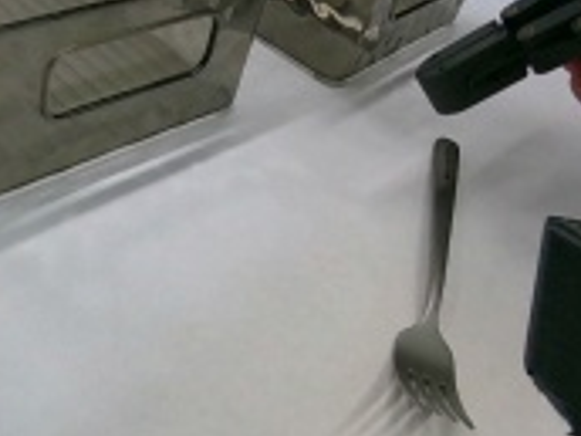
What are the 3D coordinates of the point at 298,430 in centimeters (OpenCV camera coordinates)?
(0.2, 6.9, 24.1)

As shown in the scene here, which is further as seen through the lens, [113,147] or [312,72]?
[312,72]

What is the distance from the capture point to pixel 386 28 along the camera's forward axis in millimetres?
404

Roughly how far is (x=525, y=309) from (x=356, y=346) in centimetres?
8.5

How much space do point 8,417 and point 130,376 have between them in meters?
0.04

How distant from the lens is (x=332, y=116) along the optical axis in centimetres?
37.8

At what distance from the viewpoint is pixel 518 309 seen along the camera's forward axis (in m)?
0.32

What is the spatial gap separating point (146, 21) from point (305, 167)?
4.25 inches

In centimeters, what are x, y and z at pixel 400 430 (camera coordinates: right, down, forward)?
(3.6, 7.1, 25.4)

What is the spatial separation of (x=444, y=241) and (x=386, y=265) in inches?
1.30

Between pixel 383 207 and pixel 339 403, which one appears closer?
pixel 339 403

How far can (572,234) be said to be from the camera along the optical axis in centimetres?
9.5

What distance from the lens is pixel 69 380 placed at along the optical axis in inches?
8.93

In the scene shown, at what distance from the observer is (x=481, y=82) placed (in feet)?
1.05

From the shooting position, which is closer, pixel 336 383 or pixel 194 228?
pixel 336 383

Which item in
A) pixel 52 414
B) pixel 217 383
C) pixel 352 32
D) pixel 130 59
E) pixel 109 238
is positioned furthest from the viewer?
pixel 352 32

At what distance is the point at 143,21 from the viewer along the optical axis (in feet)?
0.87

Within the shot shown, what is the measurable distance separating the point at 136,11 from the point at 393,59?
0.21m

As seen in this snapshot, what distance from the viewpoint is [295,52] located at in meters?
0.40

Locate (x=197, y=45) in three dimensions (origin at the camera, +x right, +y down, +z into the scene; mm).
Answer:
(-41, -75, 316)

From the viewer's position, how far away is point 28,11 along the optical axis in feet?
1.19

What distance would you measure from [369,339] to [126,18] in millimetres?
147

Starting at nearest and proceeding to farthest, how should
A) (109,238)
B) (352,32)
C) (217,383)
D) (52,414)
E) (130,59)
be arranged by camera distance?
(52,414)
(217,383)
(109,238)
(130,59)
(352,32)
